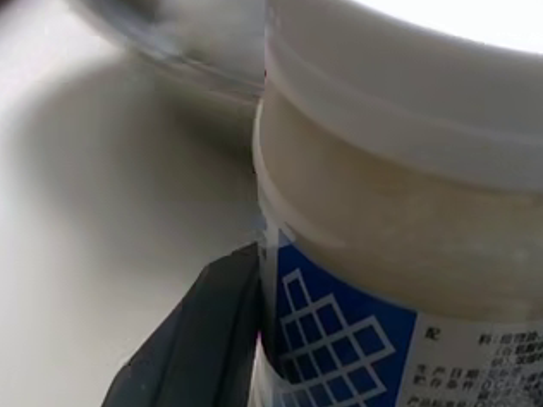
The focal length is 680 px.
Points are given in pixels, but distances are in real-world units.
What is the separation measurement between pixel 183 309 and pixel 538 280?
0.045 meters

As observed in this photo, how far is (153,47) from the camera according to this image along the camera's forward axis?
18.6cm

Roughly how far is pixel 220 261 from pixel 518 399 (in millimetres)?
45

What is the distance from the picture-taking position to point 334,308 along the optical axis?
0.261 ft

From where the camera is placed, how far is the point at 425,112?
0.061 m

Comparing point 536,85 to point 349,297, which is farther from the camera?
point 349,297

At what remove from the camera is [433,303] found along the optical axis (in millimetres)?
72

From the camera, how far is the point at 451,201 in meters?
0.066

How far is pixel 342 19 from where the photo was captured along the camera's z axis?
6.2 cm

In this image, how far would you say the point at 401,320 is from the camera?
75mm

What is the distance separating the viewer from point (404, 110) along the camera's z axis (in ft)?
0.203

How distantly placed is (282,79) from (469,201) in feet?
0.078

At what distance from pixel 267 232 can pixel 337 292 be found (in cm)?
1.4

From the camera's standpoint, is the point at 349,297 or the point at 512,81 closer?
the point at 512,81

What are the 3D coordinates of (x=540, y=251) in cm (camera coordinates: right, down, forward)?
(2.8, 0.5, 6.6)

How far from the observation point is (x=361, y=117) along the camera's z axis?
0.065 m

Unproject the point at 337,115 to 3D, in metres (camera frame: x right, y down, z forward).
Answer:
(0.007, -0.009, 0.067)

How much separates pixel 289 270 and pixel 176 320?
1.6 cm

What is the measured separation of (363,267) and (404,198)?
0.033 feet

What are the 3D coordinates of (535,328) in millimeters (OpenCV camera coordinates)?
(30, 14, 72)
